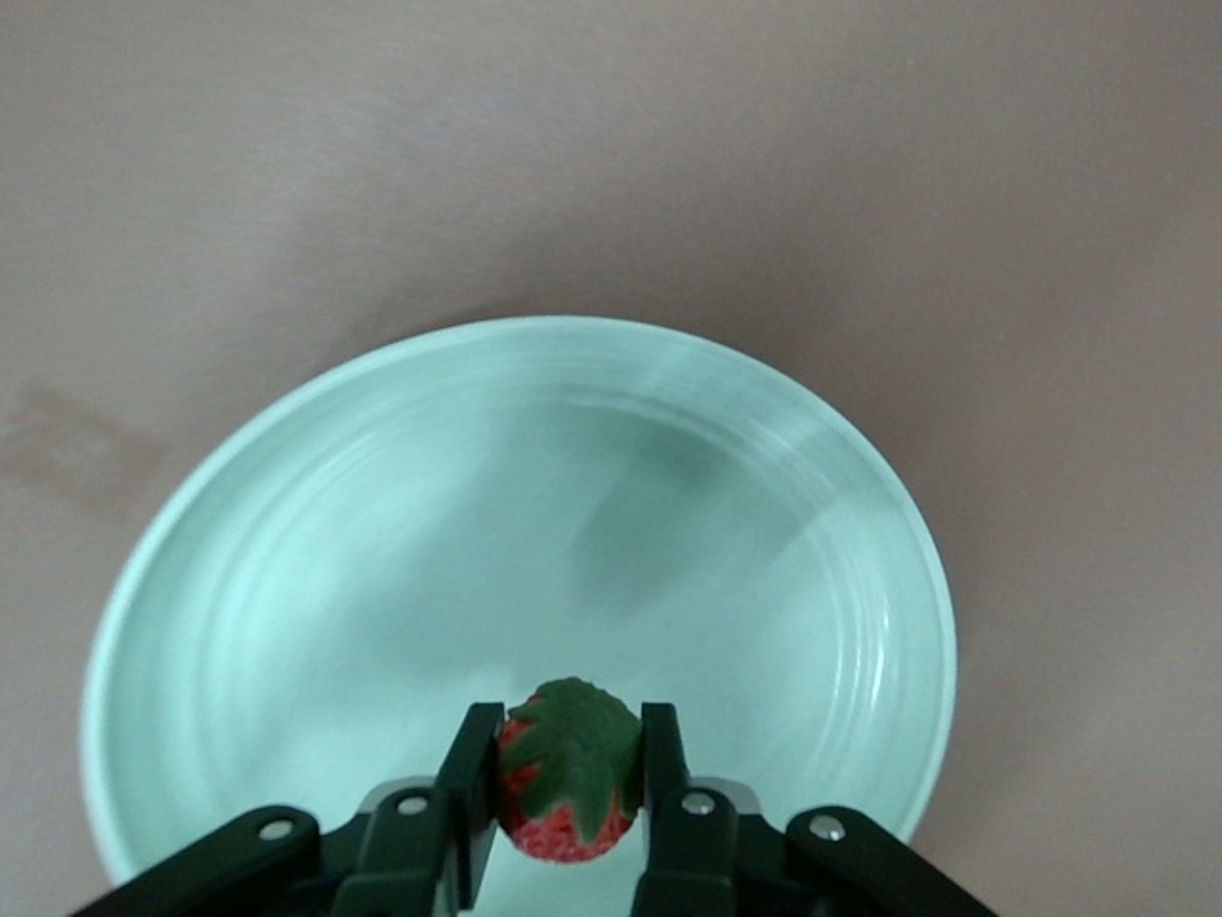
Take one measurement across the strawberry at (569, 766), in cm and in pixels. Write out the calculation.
Real span ≈ 3.3 cm
Edges: (569, 679), (569, 862)
Apparent span = 862 - 679 = 183 px
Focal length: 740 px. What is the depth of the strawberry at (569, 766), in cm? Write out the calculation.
Distance = focal length * real span / apparent span = 740 * 3.3 / 183 = 13.3 cm
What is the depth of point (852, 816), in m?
0.111
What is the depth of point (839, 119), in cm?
17.1
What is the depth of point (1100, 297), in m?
0.194
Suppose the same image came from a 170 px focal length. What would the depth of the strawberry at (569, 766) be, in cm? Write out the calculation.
Distance = focal length * real span / apparent span = 170 * 3.3 / 183 = 3.1 cm
